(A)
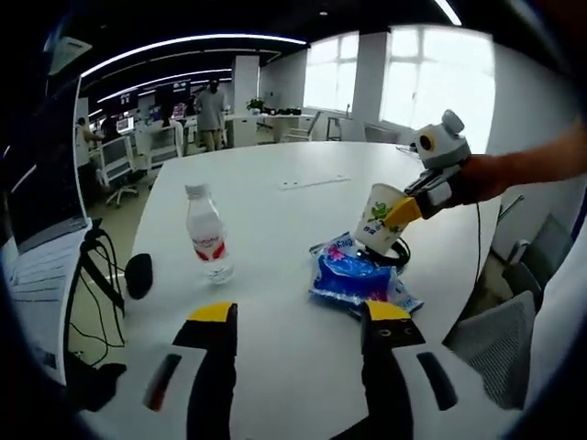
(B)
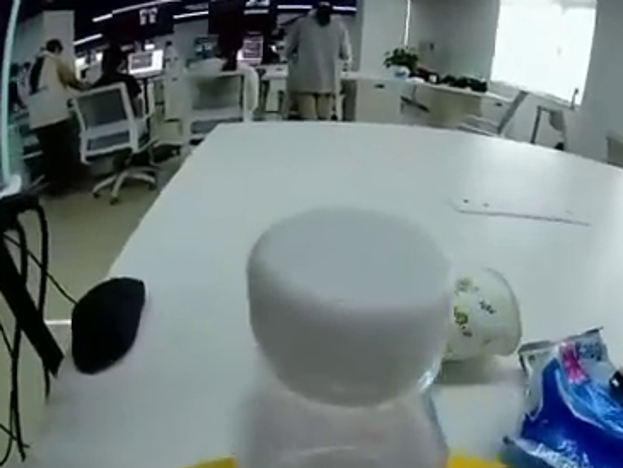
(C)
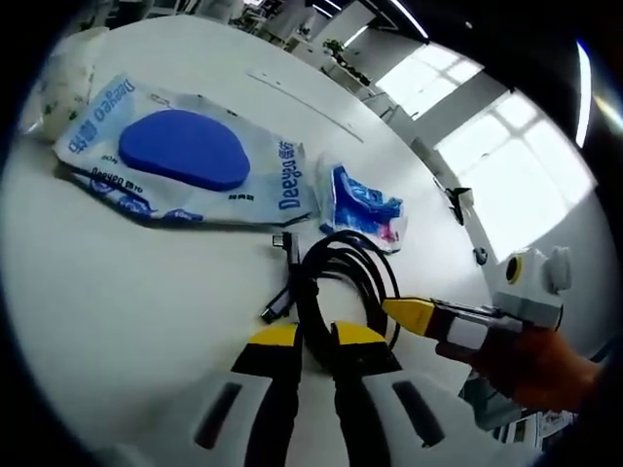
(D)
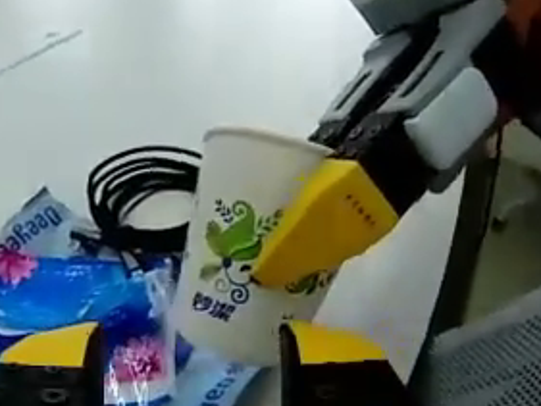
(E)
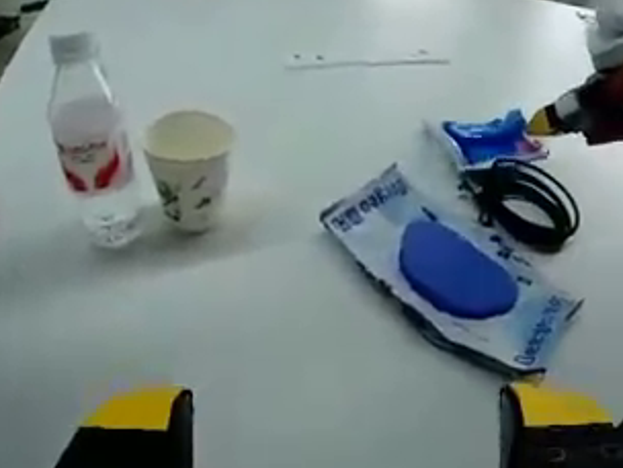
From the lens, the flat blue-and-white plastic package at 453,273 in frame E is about 32.8 cm away.
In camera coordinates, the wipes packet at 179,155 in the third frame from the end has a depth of 11.4 cm.
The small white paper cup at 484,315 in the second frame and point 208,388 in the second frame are 19.9 cm apart.
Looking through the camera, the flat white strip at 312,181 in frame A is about 66.3 cm away.
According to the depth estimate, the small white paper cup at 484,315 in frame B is 22.0 cm from the camera.
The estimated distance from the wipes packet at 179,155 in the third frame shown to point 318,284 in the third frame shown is 14.2 cm.
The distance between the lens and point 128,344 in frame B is 26.0 cm.
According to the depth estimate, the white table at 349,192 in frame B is 53.4 cm from the camera.
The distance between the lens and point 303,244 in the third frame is 16.6 cm.
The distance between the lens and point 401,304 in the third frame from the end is 15.3 cm.
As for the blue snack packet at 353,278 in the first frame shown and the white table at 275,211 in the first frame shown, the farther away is the white table.
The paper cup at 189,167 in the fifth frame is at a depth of 29.5 cm.
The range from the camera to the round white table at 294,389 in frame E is 26.9 cm.
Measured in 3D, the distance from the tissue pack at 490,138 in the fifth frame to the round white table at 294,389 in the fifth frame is 35.3 cm.
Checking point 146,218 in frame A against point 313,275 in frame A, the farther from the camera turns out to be point 146,218 in frame A.
